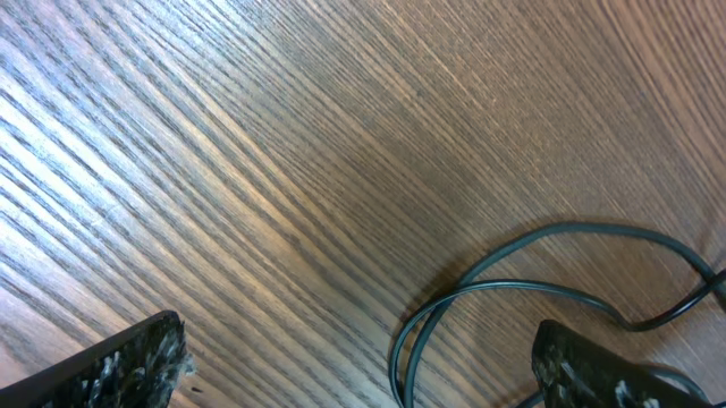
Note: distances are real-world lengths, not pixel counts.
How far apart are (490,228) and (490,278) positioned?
2.2 cm

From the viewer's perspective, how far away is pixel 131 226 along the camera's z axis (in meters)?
0.126

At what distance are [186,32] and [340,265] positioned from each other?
0.310 feet

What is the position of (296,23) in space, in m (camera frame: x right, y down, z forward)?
(-0.022, -0.059, 0.118)

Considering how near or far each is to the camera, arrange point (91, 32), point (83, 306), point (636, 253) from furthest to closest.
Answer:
point (636, 253), point (83, 306), point (91, 32)

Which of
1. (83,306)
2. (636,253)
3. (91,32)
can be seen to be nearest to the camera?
(91,32)

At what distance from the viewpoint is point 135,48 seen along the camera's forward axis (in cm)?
11.3

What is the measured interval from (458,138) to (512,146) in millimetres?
22

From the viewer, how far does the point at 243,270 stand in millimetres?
136

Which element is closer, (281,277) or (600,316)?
(281,277)

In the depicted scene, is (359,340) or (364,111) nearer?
(364,111)

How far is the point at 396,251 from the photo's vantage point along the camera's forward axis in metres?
0.144

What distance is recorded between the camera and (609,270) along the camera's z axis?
0.163 metres

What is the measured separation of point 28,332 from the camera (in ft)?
0.427

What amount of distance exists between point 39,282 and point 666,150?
0.245 meters

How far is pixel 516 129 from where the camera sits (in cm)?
13.9

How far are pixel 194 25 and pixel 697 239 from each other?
0.732 ft

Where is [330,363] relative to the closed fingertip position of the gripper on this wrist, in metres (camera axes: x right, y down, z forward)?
(-0.013, 0.032, 0.057)

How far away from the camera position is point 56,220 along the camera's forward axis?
0.399 feet

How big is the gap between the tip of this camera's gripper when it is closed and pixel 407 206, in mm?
58

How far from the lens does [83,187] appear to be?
12.0 cm

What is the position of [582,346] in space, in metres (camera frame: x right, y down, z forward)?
(0.046, 0.030, 0.077)

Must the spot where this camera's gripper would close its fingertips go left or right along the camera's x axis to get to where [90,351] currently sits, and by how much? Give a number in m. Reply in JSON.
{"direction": "left", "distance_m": 0.051}

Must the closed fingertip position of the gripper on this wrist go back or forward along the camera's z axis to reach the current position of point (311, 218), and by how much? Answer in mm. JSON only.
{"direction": "forward", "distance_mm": 40}

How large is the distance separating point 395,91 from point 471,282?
0.083 metres

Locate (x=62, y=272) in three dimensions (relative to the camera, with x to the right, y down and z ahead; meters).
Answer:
(-0.105, 0.023, 0.126)
